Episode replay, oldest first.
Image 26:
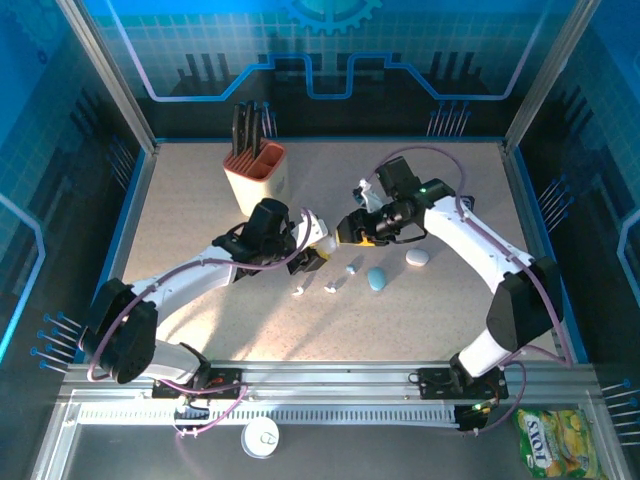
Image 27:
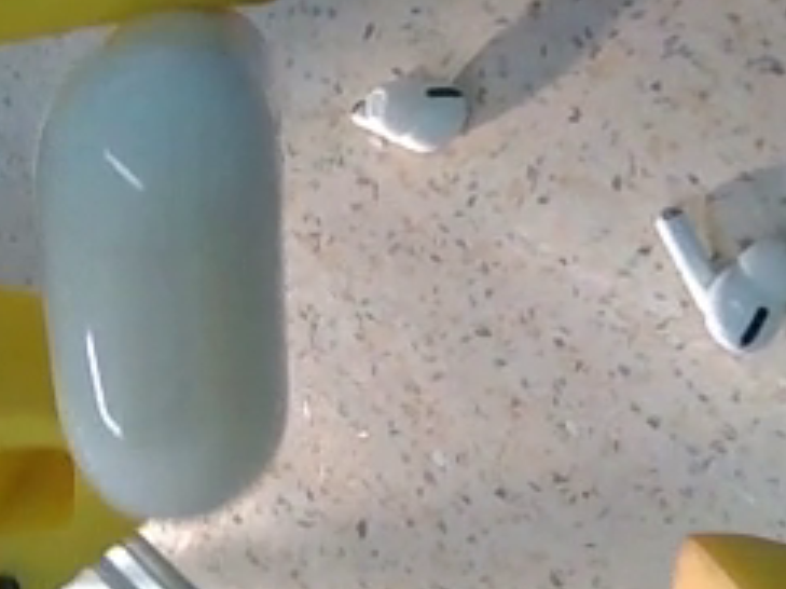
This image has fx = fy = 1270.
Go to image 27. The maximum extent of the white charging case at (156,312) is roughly 4.5 cm.
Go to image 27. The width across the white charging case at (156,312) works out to 2.2 cm.
